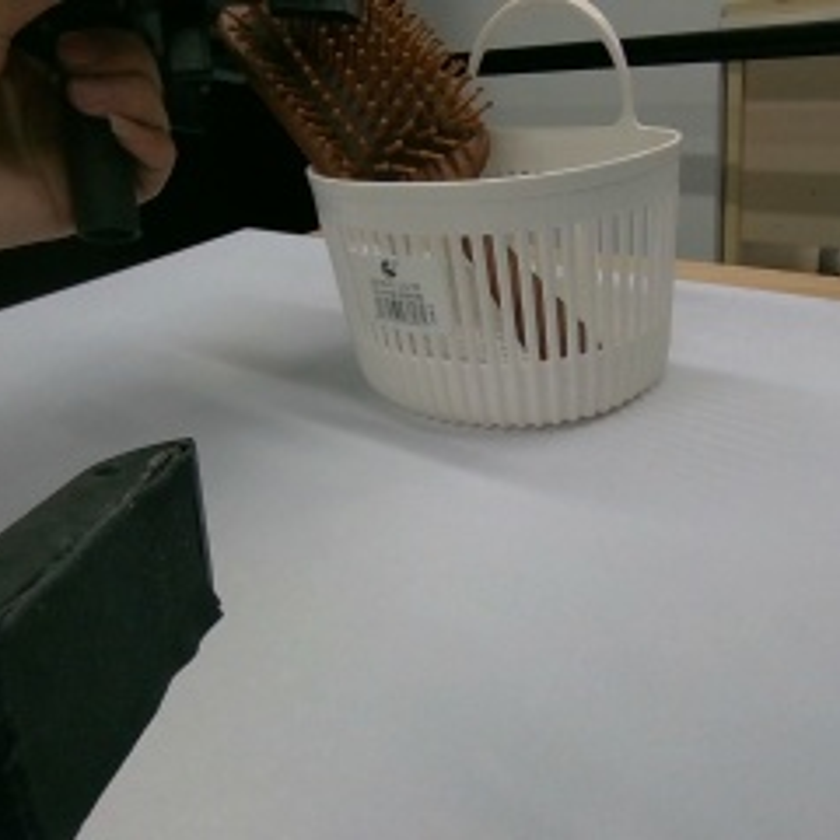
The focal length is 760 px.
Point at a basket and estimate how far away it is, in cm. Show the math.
Location: (505, 267)
Edges: (336, 268), (677, 174)
Apparent span = √((677 − 336)² + (268 − 174)²) = 354 px
Real span ≈ 13.9 cm
Depth = focal length × real span ÷ apparent span = 760 × 13.9 ÷ 354 = 29.8 cm
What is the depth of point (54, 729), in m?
0.066
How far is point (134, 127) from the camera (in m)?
0.303
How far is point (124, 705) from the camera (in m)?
0.077
